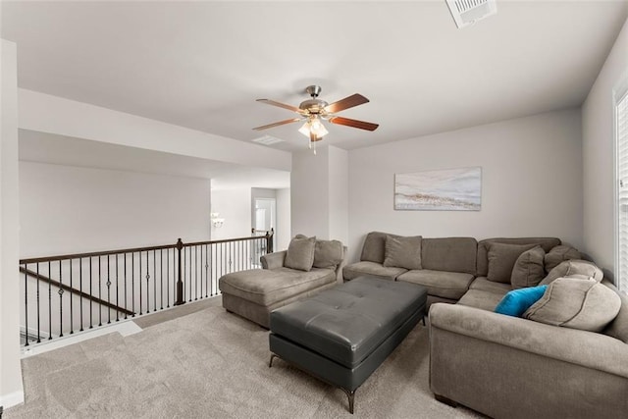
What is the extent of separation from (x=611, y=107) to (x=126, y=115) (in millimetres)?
4396

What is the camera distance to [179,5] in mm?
1435

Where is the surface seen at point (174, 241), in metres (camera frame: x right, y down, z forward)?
(-2.86, 0.66, 5.41)

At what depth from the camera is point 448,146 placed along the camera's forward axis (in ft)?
12.4

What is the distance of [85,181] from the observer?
170 inches

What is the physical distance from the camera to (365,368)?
1805mm

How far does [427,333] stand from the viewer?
283cm

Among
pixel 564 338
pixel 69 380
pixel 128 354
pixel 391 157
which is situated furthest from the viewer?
pixel 391 157

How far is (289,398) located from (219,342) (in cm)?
110

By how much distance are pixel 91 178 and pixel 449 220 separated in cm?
572

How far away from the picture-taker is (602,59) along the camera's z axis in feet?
6.48

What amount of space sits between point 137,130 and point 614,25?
4.13 meters

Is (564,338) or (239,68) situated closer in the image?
(564,338)

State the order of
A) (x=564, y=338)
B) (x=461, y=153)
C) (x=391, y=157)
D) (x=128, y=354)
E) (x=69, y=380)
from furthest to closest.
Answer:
(x=391, y=157), (x=461, y=153), (x=128, y=354), (x=69, y=380), (x=564, y=338)

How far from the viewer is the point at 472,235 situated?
143 inches

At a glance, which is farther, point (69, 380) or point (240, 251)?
point (240, 251)

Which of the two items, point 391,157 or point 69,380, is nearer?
point 69,380

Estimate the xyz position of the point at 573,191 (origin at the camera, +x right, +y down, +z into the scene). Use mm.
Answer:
(2950, -201, 3000)

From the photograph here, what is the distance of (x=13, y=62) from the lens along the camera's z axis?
1.77 metres

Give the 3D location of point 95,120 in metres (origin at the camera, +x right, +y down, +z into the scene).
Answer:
(-2.27, -0.93, 2.74)

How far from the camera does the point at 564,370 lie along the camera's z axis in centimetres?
139

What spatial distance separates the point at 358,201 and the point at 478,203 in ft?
6.07

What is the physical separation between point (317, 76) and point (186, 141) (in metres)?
2.16
